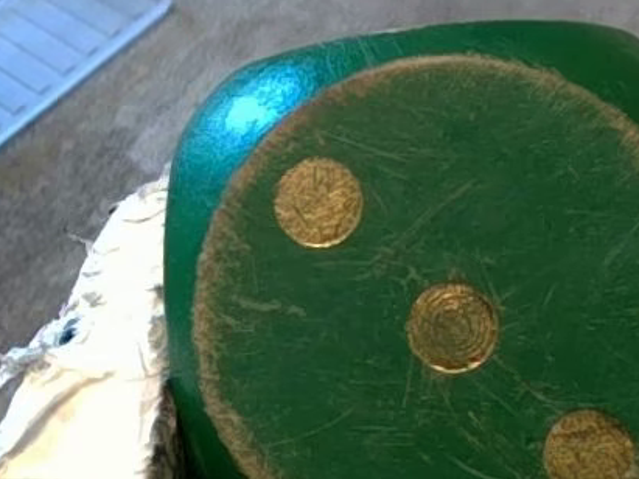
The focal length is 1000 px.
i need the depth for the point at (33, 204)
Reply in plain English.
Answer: The point at (33, 204) has a depth from the camera of 931 mm.
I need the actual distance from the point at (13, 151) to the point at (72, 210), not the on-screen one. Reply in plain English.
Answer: The point at (13, 151) and the point at (72, 210) are 103 mm apart.
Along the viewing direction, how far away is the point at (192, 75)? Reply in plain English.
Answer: The z-distance from the camera to the point at (192, 75) is 1002 mm.
